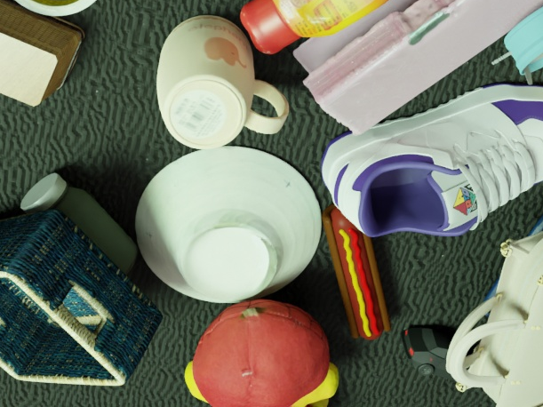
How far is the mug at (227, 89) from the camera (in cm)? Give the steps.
Edges: (216, 15), (216, 148)
Actual span ≈ 10.7 cm
Span in pixels = 148 - 15 = 133 px
Focal length ≈ 820 px
Distance from the camera = focal length × actual span / span in pixels = 820 × 10.7 / 133 = 66.0 cm
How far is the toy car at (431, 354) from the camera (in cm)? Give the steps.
Edges: (402, 333), (454, 333)
Actual span ≈ 5.1 cm
Span in pixels = 454 - 402 = 52 px
Distance from the camera = focal length × actual span / span in pixels = 820 × 5.1 / 52 = 80.4 cm
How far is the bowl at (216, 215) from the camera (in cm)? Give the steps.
Edges: (134, 225), (321, 225)
Actual span ≈ 17.1 cm
Span in pixels = 321 - 134 = 187 px
Distance from the camera = focal length × actual span / span in pixels = 820 × 17.1 / 187 = 75.0 cm
